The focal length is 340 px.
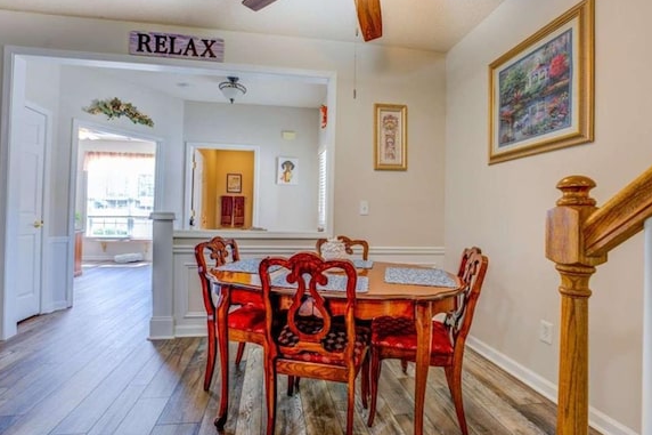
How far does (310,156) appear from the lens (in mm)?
5188

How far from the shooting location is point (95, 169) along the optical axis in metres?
7.17

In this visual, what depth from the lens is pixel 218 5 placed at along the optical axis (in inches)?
97.0

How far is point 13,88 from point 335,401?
11.0 feet

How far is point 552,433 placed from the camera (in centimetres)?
168

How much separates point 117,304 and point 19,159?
183 cm

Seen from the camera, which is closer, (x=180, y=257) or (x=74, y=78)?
(x=180, y=257)

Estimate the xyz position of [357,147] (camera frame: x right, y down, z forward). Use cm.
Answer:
(28, -63, 304)

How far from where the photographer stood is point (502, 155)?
7.99 feet

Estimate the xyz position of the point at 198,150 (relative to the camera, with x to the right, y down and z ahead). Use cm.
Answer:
(-198, -105, 514)

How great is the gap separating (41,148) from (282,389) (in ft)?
11.0

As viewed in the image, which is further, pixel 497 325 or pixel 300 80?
pixel 300 80

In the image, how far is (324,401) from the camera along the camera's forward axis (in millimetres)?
1911

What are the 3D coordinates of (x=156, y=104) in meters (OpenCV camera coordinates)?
(-2.30, -1.54, 4.47)

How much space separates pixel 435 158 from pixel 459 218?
614 millimetres

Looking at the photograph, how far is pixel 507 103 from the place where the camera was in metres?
2.39

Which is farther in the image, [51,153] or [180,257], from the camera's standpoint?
[51,153]

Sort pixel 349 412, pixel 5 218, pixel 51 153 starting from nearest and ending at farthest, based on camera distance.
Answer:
pixel 349 412 < pixel 5 218 < pixel 51 153

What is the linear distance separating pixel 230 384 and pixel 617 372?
206cm

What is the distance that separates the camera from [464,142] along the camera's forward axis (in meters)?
2.91

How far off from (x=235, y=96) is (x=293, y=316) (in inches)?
138

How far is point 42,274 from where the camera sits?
3.34 metres

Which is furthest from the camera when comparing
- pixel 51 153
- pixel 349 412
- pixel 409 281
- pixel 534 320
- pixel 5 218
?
pixel 51 153
